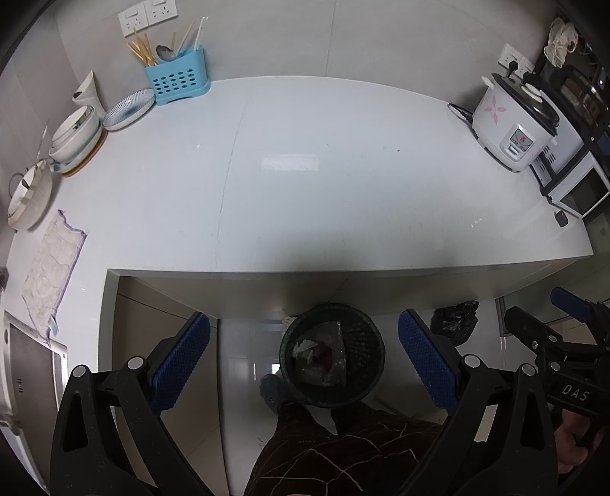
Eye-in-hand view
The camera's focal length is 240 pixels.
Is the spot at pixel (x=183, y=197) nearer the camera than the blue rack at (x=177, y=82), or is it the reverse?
spot at pixel (x=183, y=197)
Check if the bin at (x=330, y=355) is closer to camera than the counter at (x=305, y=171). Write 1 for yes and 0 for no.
0
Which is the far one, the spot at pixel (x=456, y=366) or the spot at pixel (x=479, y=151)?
spot at pixel (x=479, y=151)
